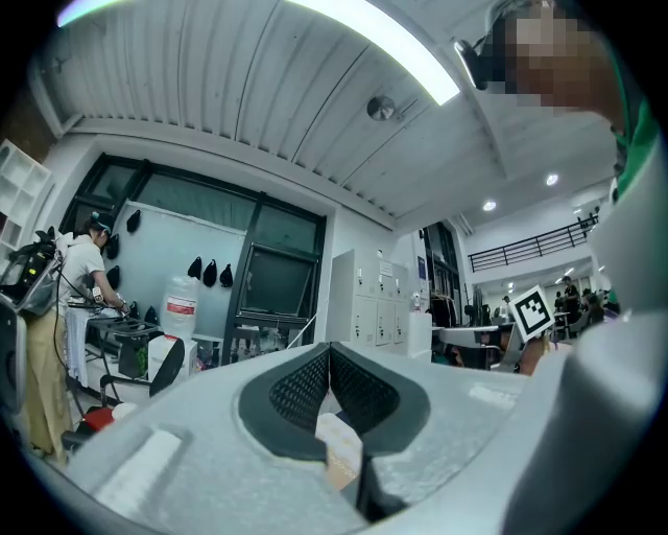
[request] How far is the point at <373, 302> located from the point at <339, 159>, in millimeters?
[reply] 1681 mm
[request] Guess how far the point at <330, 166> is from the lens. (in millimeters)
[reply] 1817 mm
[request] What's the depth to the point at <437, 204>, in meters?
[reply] 2.069 m
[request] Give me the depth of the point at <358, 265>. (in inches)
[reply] 58.9 in
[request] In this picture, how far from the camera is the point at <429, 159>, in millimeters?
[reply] 1487 mm
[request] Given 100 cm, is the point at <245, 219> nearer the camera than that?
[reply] nope
